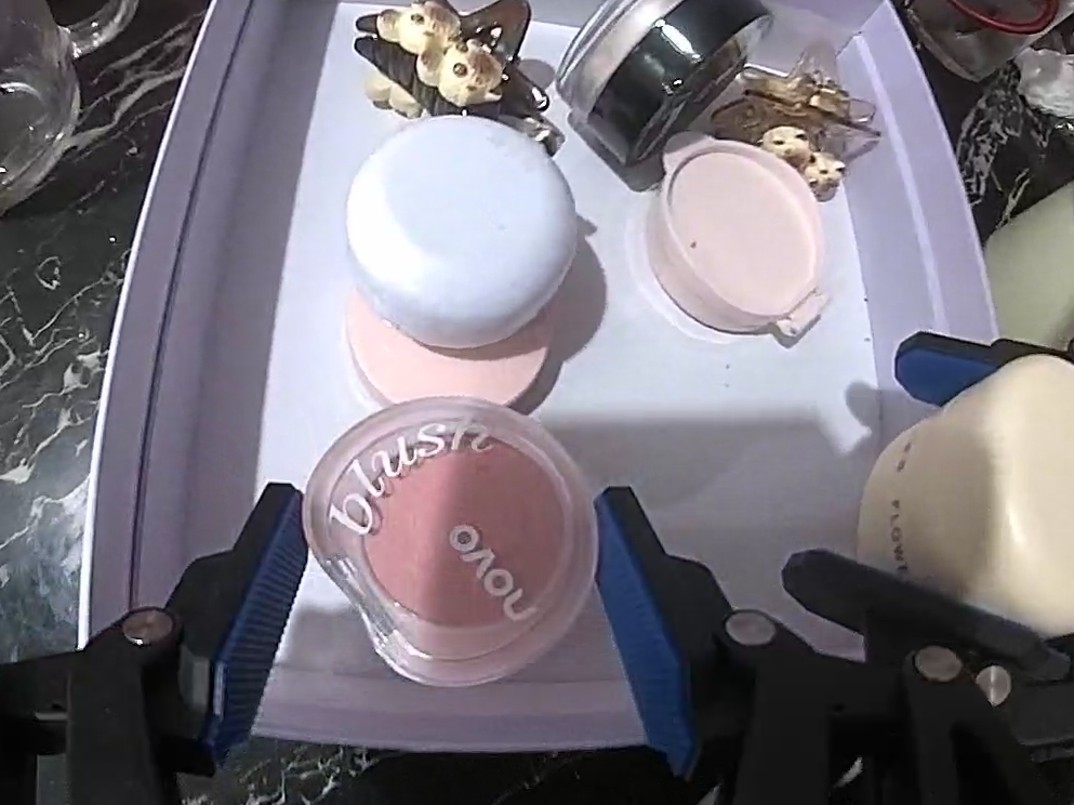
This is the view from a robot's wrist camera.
Could you tell me the width of the pink compact @ 450,518? Use centimetres. Tell me briefly.

My estimate is 4.8 centimetres.

the depth at the pink compact @ 450,518? Use centimetres. Tell me briefly.

That's 11.5 centimetres.

